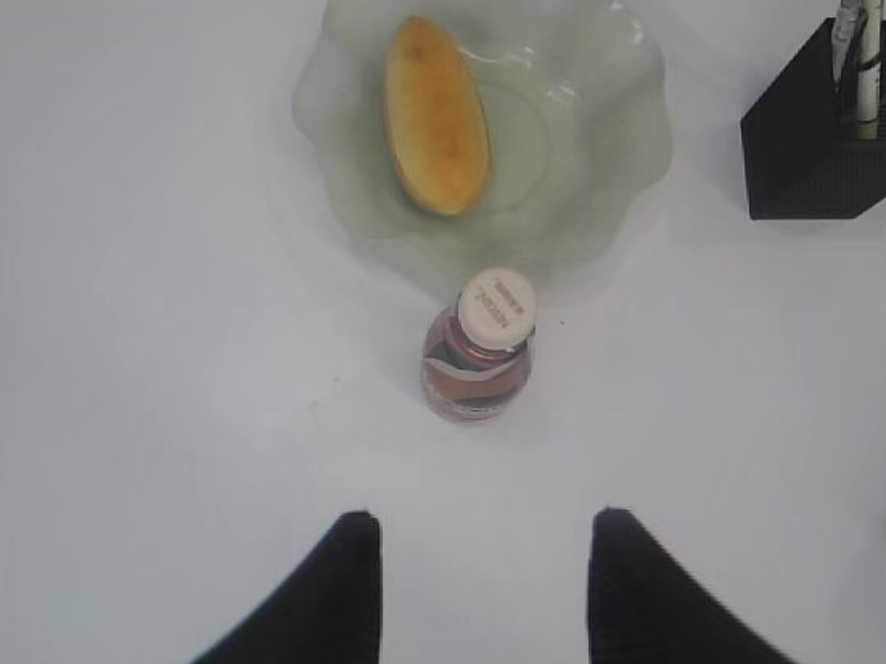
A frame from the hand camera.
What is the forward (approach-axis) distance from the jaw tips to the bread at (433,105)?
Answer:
Roughly 362 millimetres ahead of the tips.
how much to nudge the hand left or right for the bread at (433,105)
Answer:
It comes to 26 millimetres left.
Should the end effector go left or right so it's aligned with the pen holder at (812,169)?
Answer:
For the pen holder at (812,169), it's right.
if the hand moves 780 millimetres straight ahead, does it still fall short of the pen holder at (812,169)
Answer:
no
